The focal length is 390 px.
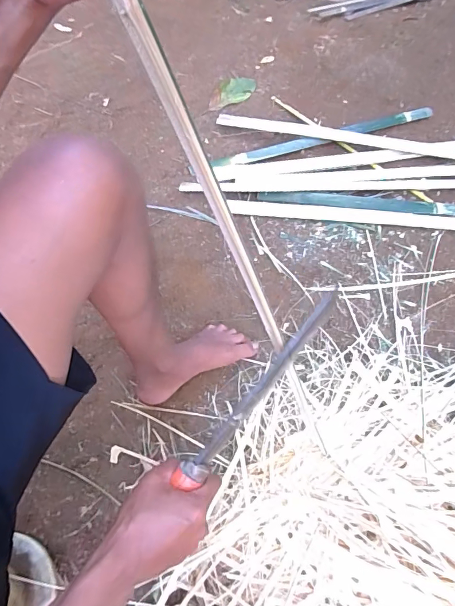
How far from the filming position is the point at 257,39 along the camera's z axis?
136.9cm

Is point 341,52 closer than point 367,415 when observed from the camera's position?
No

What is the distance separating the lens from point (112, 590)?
34.0cm

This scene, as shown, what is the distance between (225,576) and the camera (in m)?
0.560

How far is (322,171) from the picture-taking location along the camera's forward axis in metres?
0.989

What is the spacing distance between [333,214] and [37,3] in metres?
0.799

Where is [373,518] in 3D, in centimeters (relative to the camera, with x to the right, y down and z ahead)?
(21.2, 31.1, 56.3)

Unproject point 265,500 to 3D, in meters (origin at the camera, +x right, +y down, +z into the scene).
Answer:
(0.059, 0.298, 0.598)

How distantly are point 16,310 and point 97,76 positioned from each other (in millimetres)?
1222

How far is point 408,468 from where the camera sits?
59.5 cm

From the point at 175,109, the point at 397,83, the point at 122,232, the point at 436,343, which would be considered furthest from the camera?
the point at 397,83

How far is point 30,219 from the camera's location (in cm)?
33.8

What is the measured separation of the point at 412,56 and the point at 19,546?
1604 millimetres

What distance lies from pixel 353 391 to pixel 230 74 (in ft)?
3.632

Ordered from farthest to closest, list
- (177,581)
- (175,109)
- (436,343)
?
(436,343), (177,581), (175,109)

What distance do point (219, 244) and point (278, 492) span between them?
52.3cm

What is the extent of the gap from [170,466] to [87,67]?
1.399 m

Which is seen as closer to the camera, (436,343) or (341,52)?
(436,343)

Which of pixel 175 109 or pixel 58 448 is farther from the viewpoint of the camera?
pixel 58 448

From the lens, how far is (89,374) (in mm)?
498

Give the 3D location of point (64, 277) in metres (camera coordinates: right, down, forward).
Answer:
(-0.152, -0.025, 0.371)

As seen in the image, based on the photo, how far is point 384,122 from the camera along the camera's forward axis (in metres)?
1.044

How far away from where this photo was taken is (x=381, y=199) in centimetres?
93.2
